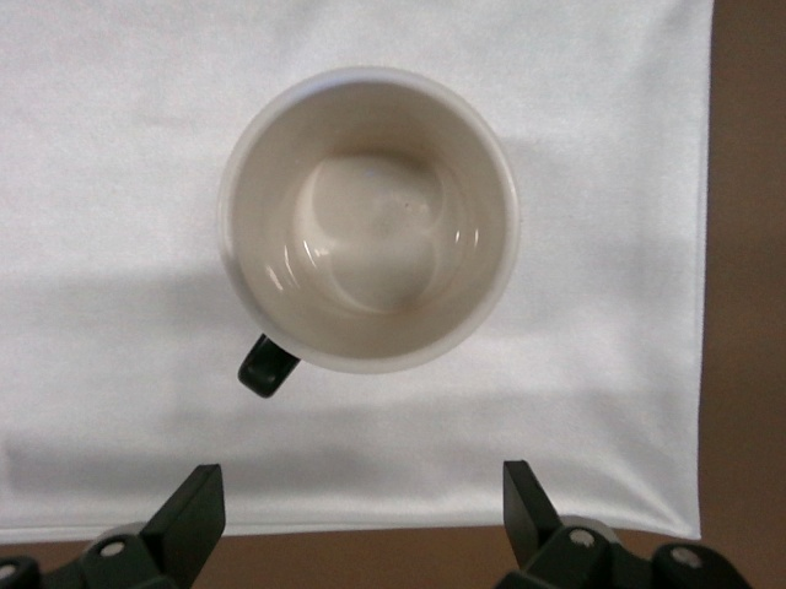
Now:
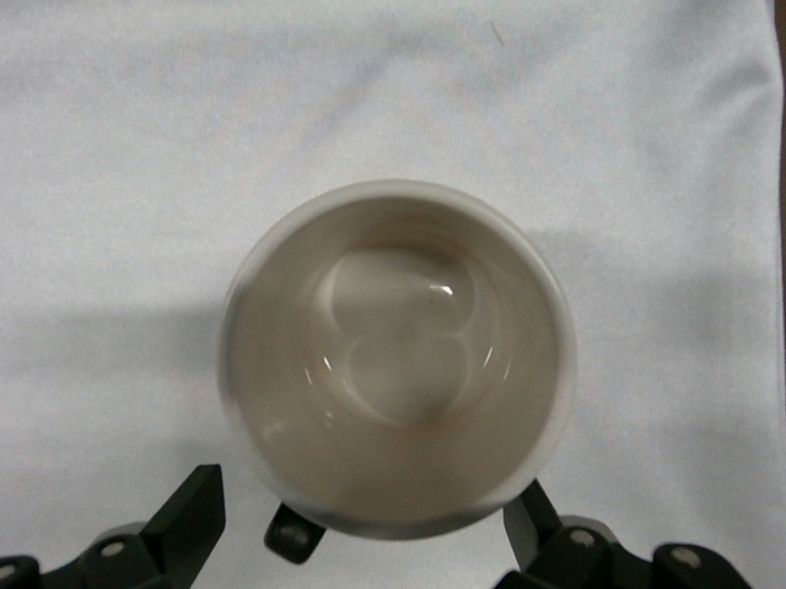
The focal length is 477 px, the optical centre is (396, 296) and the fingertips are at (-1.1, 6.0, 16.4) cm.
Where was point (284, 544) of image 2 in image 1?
[255, 379]
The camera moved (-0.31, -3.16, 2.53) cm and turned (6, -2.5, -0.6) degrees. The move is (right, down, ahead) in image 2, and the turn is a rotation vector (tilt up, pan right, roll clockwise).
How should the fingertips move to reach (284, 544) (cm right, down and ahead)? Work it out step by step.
In image 1: (255, 379)
Lens distortion: small
Without the rotation = (255, 379) rotated by (-6, 2.5, 0.6) degrees = (273, 429)
Shift in y = 429 - 544 = -115 px
Pixels from centre = 429 - 296 = 133 px
Depth = (focal length * move down - pixels from centre * move ahead) / shift = (477 * (-3.16) - 133 * 2.53) / (-115) = (-1507.32 - 336.49) / (-115) = -1843.81 / (-115) = 16.0 cm
Right of the camera = (x - centre x) * depth / focal length = (284 - 396) * 16.0 / 477 = -3.8 cm
Down from the camera = (y - centre y) * depth / focal length = (544 - 296) * 16.0 / 477 = 8.3 cm
From the fingertips = (right, down, depth) - fingertips = (-3.8, 8.3, 16.0) - (-1.1, 6.0, 16.4) = (-2.7, 2.3, -0.4) cm
Between the fingers? no
